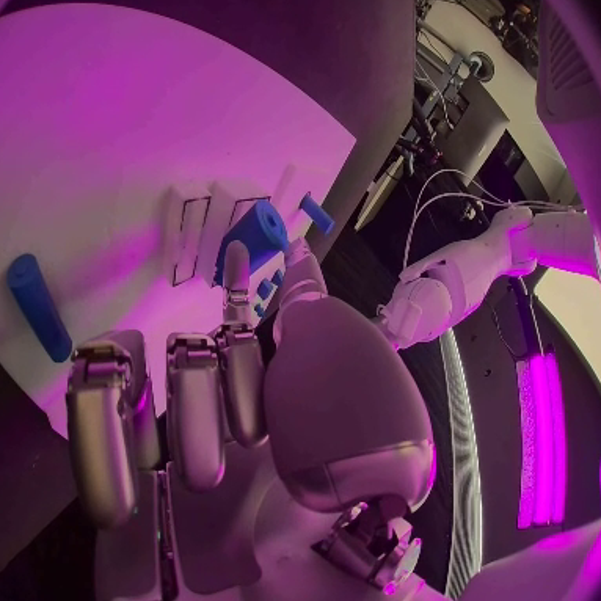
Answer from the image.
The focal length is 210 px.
Input: Please determine whether pixel (389, 226) is closer to the camera than pixel (267, 79).
Output: no
Input: Please determine whether pixel (211, 313) is closer to the camera than pixel (388, 207).
Output: yes
Input: Please determine whether pixel (330, 272) is closer to the camera than pixel (375, 231).
Output: yes
Input: Depth to pixel (256, 88), please. Tell me briefly.
Output: Roughly 0.10 m.
Input: Between pixel (211, 313) and pixel (375, 231), how far is it? Tell me briefly.
Output: 2.85 m
Input: how far is it pixel (267, 79) to pixel (330, 272)
Answer in a sentence.
Output: I'd say 1.69 m.
Input: how far is pixel (388, 207) from pixel (256, 88) in real life
Tell me briefly.
Output: Just about 2.90 m.
